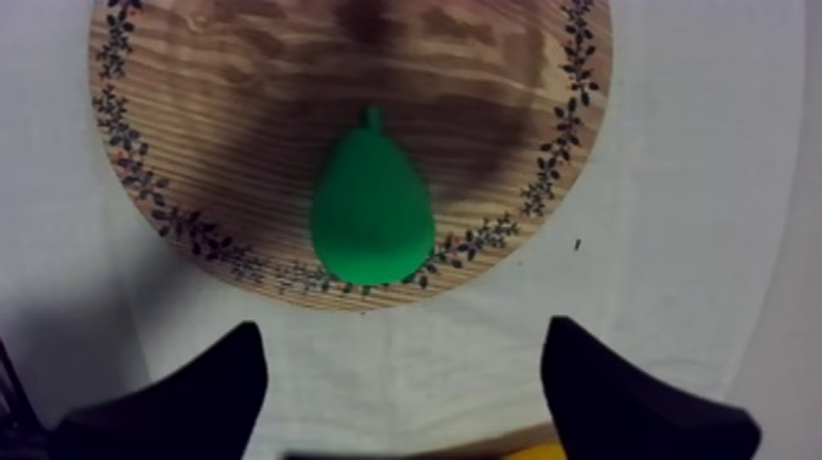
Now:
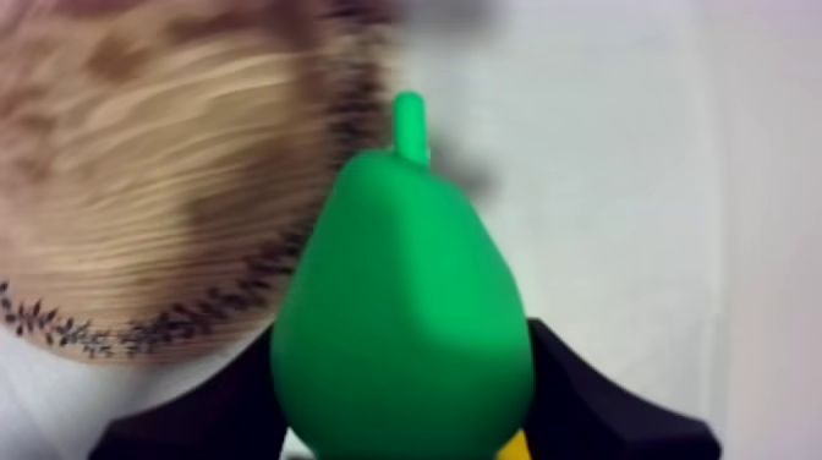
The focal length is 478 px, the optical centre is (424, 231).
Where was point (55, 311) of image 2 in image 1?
[214, 226]
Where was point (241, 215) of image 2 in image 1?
[437, 204]
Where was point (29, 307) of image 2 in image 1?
[185, 213]
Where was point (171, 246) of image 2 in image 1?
hidden
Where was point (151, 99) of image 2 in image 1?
[394, 71]
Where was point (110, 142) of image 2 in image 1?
[339, 93]
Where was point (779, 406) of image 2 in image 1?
out of view
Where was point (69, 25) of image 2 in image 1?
out of view
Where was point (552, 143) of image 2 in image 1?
[673, 228]
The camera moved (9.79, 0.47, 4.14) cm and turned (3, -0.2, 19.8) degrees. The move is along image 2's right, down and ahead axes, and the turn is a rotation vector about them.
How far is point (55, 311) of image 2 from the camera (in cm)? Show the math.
Match in image 1: (214, 226)
Lens distortion: too large to triangulate
Depth by eye ~ 20.4 cm
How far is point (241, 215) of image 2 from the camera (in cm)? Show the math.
Match in image 1: (437, 204)
Lens distortion: too large to triangulate
Depth by eye ~ 22.9 cm
